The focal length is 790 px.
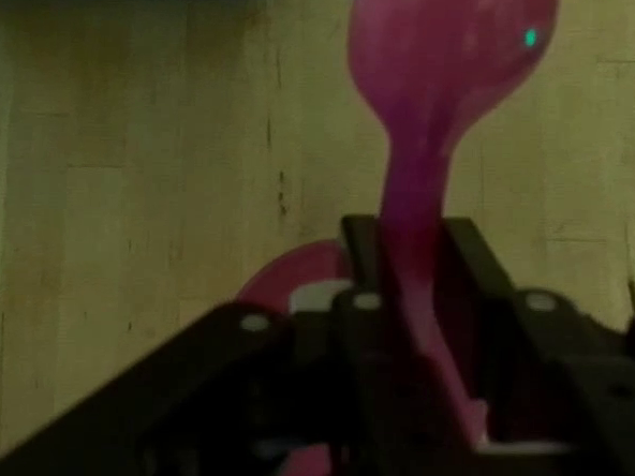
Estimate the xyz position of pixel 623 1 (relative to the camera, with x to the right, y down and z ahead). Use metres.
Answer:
(0.122, -0.095, 0.319)

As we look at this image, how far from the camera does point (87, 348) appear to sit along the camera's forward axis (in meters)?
0.296

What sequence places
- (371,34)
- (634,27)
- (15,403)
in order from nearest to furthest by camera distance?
(371,34)
(15,403)
(634,27)

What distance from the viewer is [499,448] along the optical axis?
10.1 centimetres

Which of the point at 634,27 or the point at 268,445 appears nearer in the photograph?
the point at 268,445

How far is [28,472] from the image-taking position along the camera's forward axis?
8.9 centimetres

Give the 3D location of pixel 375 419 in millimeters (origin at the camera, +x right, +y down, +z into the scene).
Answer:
(7, 21, 94)

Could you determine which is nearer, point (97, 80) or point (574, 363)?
point (574, 363)

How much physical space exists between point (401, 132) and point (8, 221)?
19.7 cm

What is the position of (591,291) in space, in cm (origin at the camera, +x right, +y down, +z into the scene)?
(10.3, 2.0, 30.7)

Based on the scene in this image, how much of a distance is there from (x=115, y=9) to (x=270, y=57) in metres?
0.066

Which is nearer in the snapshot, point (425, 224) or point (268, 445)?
point (268, 445)

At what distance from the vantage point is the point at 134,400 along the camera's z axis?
102mm

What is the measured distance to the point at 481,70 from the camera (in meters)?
0.150

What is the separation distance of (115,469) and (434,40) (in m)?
0.097

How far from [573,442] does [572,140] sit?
0.233 metres

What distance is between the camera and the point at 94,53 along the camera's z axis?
1.007 ft

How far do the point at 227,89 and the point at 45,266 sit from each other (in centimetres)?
9.9

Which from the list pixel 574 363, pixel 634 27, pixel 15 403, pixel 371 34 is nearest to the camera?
pixel 574 363

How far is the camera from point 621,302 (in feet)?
1.007

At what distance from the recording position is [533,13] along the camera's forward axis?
149mm

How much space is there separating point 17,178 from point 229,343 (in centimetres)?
21.7

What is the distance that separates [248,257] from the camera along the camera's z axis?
11.91 inches
